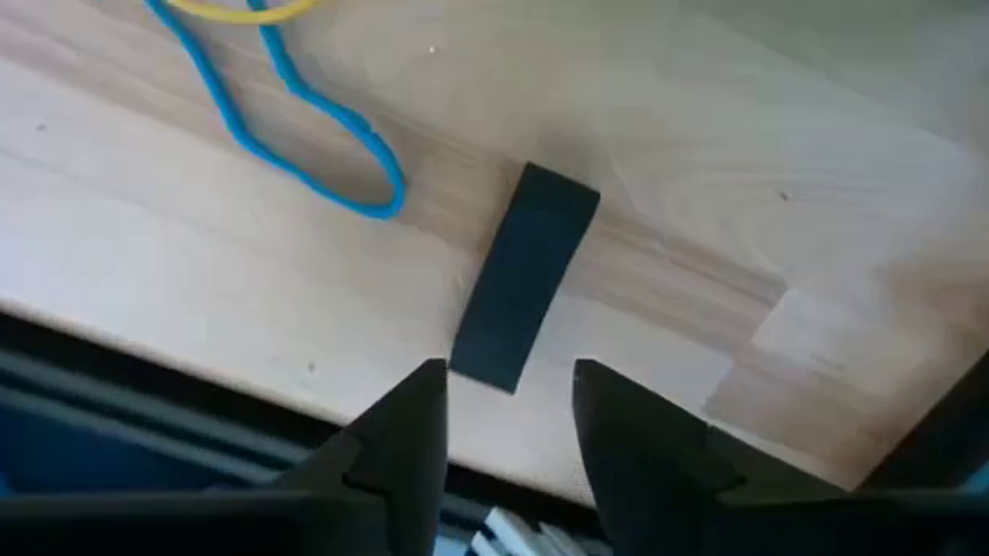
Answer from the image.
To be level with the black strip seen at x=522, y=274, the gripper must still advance 3.0 centimeters.
